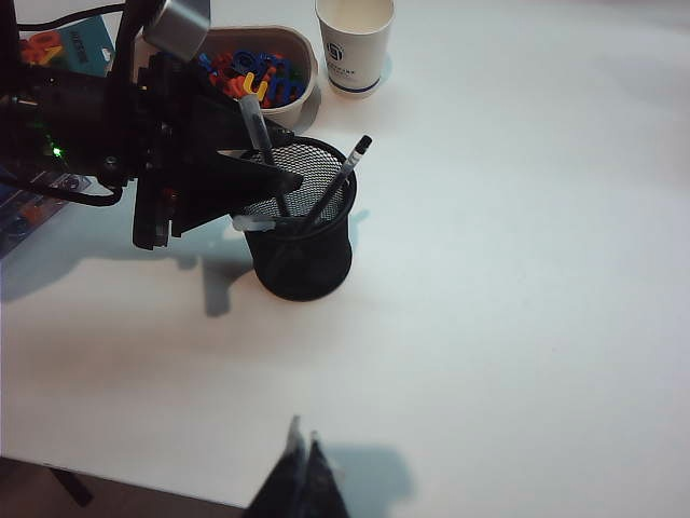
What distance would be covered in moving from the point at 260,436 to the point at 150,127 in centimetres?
22.2

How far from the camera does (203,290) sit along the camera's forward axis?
1.331 ft

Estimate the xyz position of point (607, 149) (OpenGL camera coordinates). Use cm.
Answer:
(24.8, 10.5, -47.7)

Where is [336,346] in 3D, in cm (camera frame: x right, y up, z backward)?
(-1.1, -7.0, -38.5)

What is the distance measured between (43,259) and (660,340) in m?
0.510

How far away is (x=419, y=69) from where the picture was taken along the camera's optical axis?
1.724 feet

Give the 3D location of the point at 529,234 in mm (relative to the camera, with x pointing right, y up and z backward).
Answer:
(157, 20, -433)

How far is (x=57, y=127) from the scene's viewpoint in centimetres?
25.4

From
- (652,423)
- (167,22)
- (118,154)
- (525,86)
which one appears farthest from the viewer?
(525,86)

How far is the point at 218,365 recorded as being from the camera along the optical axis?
37.7 centimetres

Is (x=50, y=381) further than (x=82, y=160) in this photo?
Yes

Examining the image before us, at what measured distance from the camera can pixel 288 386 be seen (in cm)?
37.0

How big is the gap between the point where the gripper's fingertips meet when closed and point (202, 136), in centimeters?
22.3

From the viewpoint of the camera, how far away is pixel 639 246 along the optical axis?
1.406 ft

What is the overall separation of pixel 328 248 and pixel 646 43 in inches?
18.13

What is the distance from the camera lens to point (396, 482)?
1.118 feet

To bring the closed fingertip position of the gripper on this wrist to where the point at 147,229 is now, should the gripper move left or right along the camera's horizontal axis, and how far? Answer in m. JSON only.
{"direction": "left", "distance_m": 0.098}

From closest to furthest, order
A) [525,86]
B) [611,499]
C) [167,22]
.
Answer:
[167,22] < [611,499] < [525,86]

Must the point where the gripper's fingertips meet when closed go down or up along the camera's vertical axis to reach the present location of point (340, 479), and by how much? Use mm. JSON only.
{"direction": "down", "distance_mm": 117}

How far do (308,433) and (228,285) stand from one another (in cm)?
13.7

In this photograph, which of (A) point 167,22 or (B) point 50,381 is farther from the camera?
(B) point 50,381

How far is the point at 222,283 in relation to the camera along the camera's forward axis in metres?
0.409

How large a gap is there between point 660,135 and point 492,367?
30.4 centimetres

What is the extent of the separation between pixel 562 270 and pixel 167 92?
33.2cm

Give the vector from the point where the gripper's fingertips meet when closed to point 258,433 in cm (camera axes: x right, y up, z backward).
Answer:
(-5.8, -8.9, -25.9)

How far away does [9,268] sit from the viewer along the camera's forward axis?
0.414 meters
